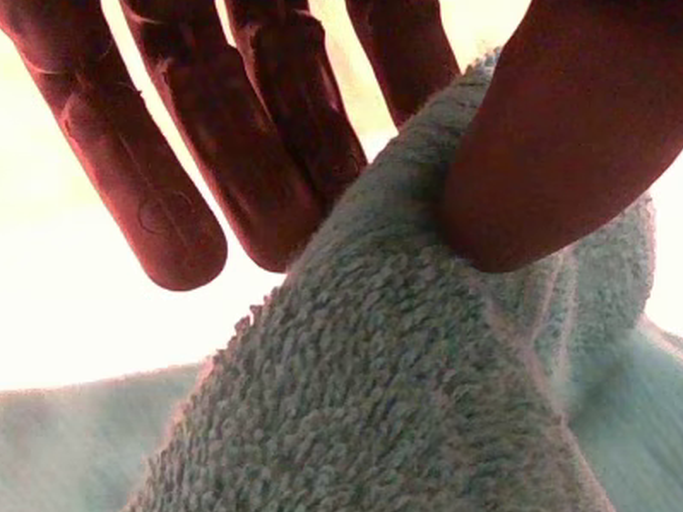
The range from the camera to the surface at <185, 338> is 43.2 cm.
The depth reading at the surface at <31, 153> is 71.4 cm.
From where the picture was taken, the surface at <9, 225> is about 73.6 cm away.
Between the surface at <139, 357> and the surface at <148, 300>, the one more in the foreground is the surface at <139, 357>.
